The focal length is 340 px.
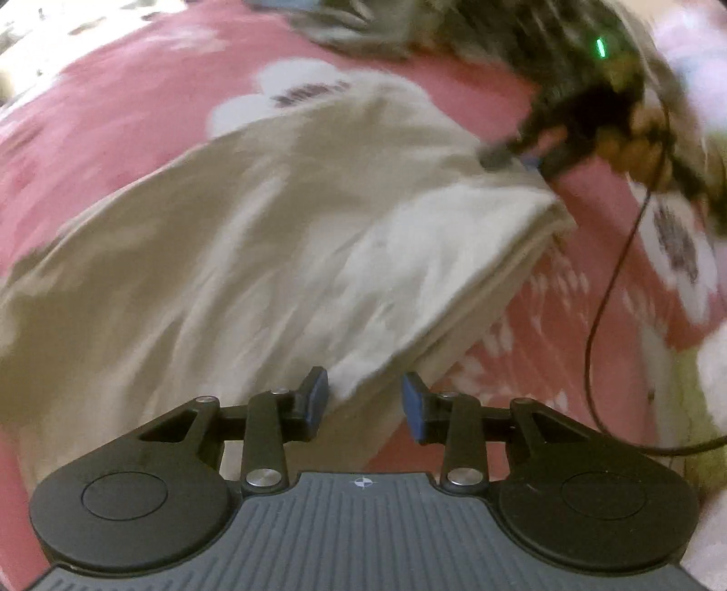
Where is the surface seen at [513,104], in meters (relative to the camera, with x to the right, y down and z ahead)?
(0.193, -0.254, 0.366)

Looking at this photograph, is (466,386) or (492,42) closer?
(466,386)

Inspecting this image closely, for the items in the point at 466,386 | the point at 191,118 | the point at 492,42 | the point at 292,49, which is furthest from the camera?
the point at 492,42

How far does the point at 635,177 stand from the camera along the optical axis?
20.8cm

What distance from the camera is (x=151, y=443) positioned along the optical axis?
0.205 ft

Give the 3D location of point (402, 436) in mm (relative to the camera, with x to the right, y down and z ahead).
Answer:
(20, 76, 177)

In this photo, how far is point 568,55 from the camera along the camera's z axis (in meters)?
0.380

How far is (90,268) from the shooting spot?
0.130m

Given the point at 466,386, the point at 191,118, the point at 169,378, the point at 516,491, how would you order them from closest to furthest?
the point at 516,491, the point at 169,378, the point at 466,386, the point at 191,118

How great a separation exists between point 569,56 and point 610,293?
42.7 centimetres

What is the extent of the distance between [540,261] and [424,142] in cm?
13.4

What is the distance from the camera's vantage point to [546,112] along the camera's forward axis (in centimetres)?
20.5

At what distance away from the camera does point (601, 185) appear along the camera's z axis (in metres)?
0.326

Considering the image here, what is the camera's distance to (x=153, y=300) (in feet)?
0.493

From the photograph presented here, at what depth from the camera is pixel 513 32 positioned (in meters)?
0.374

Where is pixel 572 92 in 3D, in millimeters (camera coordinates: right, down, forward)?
(158, -158, 191)

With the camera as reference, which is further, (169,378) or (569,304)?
(569,304)

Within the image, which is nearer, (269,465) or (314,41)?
(269,465)

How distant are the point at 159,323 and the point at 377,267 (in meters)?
0.118

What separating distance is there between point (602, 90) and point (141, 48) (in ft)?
1.926

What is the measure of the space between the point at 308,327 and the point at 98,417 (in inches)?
4.72

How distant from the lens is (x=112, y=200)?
0.144 meters

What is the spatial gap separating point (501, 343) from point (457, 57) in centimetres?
43.6
